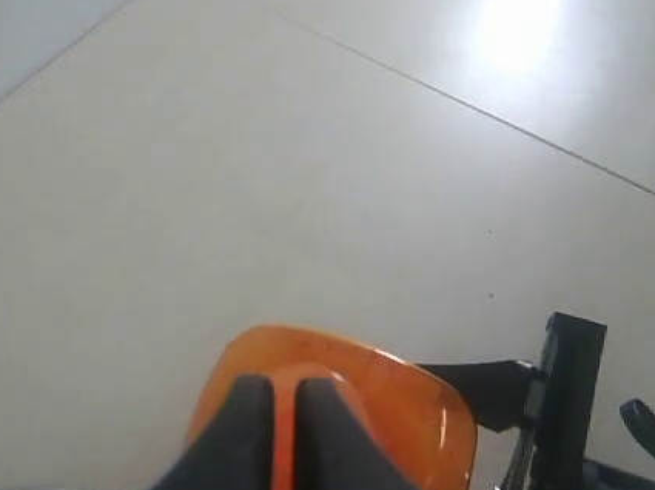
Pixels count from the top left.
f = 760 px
Prompt: From where this photo was taken, how far away is the spot at pixel (416,278)? Give it in cm.
Response: 54.8

Prompt: Need depth of the spot at pixel (529,73) from the camera. Give it in cm.
Response: 74.8

Prompt: Is the gap between the camera and the spot at pixel (506,387) smaller than 20 cm? Return a boolean.
Response: false

